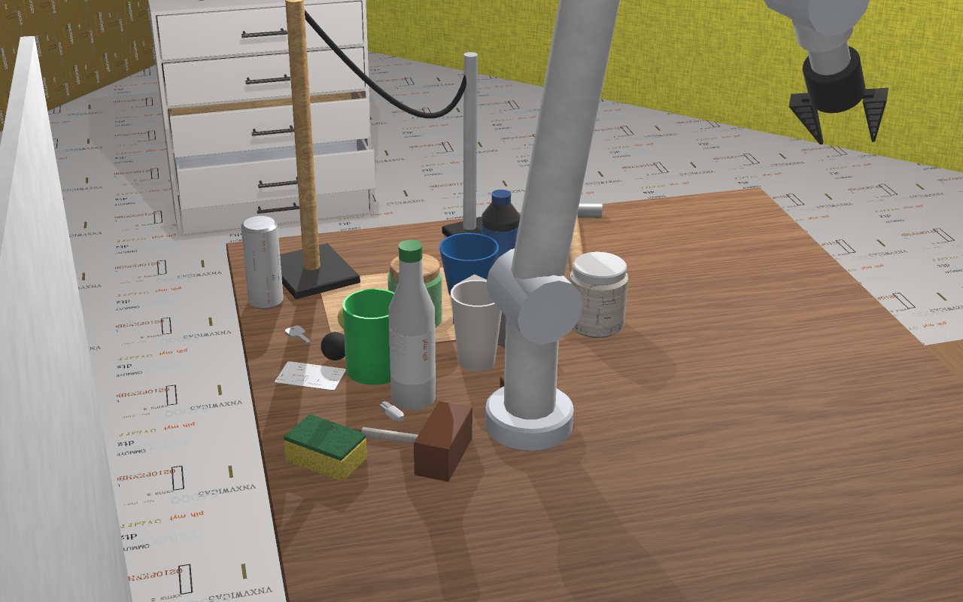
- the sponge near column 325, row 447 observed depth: 1.54 m.
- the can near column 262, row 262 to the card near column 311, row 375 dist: 0.21 m.
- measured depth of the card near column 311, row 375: 1.74 m.
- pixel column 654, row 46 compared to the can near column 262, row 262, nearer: The can near column 262, row 262.
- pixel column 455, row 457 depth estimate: 1.55 m.
